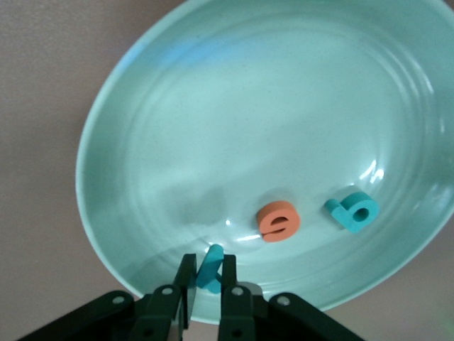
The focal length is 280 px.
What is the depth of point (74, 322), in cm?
9.7
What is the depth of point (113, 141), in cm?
11.9
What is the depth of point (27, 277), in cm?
17.7
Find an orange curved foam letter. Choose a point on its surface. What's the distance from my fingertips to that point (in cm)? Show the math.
Where the fingertips would meet: at (210, 271), depth ≈ 16.4 cm
Orange curved foam letter: at (278, 219), depth ≈ 16.5 cm
Ahead = object depth - fingertip depth = 16.5 - 16.4 = 0.1 cm
Right of the fingertips ≈ 4.1 cm
Down from the fingertips ≈ -3.1 cm
Straight-line distance = sqrt(ahead^2 + right^2 + down^2) = sqrt(0.1^2 + 4.1^2 + (-3.1)^2) = 5.1 cm
